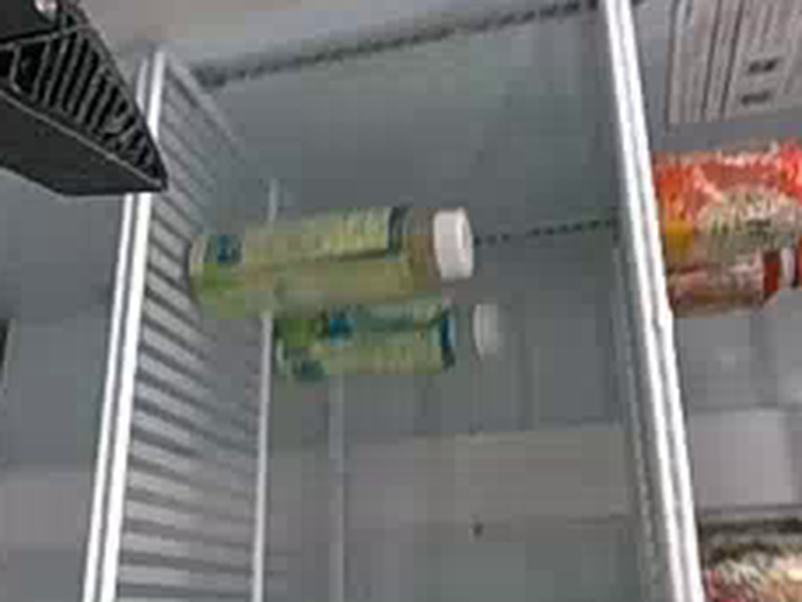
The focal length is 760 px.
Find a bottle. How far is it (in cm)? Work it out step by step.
Position in the image: (351, 257)
Edges: (189, 277), (471, 244)
Apparent size = √((471 - 189)² + (277 - 244)²) = 284 px
True size ≈ 17.8 cm
Distance = focal length · true size / apparent size = 760 · 17.8 / 284 = 47.6 cm
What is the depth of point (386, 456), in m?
0.730
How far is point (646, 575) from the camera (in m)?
0.663
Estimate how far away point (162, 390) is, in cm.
47.6
